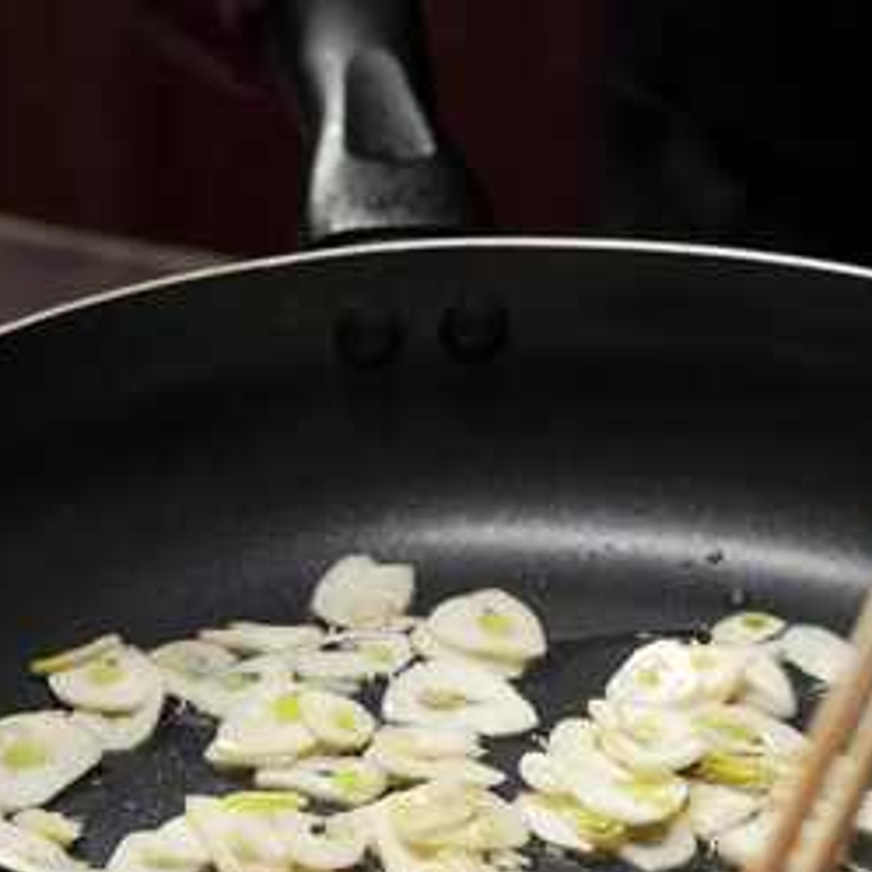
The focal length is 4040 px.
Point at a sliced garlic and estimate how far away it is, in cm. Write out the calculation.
Location: (457, 702)
Opposite edges: (386, 691), (537, 712)
Size in pixels = √((537 - 386)² + (712 - 691)²) = 152 px
Actual size ≈ 2.7 cm
Distance = focal length × actual size / size in pixels = 4040 × 2.7 / 152 = 71.8 cm
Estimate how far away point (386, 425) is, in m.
0.788
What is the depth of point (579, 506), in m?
0.785
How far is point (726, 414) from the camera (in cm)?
78.7
